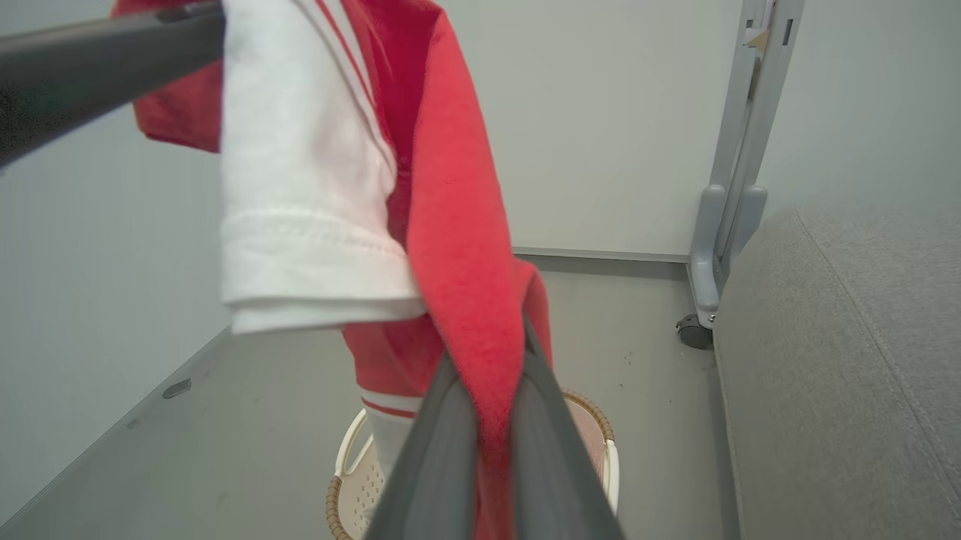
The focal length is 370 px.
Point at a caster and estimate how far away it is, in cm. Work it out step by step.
Position in the image: (695, 336)
Opposite edges: (681, 320), (708, 348)
Apparent size = √((708 − 681)² + (348 − 320)²) = 39 px
True size ≈ 6.7 cm
Depth = focal length × true size / apparent size = 370 × 6.7 / 39 = 63.6 cm
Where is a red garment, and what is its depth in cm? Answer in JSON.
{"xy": [445, 205], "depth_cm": 9.3}
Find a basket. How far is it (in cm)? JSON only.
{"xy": [351, 493], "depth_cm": 42.3}
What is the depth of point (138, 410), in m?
0.651
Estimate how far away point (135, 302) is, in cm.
63.0
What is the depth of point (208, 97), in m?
0.122
